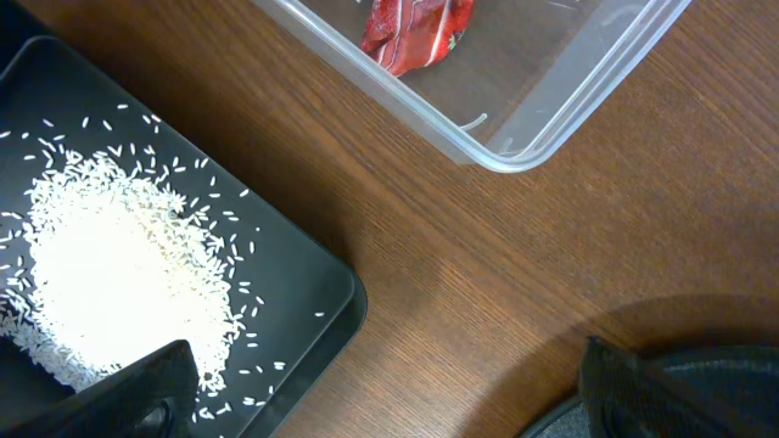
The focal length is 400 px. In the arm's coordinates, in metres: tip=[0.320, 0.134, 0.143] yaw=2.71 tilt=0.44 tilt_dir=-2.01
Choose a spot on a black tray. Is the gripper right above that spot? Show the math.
Black tray: at (55, 89)
Where the gripper would land: (388, 269)
Offset right in the image ≈ -0.202 m
Offset up in the image ≈ 0.107 m
Image right, in the arm's axes = (cos(yaw), sin(yaw)) = (cos(2.71), sin(2.71)) = (-0.908, 0.418)
Image up, in the arm's axes = (-sin(yaw), cos(yaw)) = (-0.418, -0.908)
Move = offset right × image right + offset up × image up = -0.202 × (-0.908, 0.418) + 0.107 × (-0.418, -0.908) = (0.139, -0.182) m
New position = tip + move = (0.320, 0.134) + (0.139, -0.182) = (0.459, -0.048) m
Distance to move = √(0.139² + (-0.182)²) = 0.229 m
Lined up (within 0.02 m)? 0.229 ≥ 0.02, so no
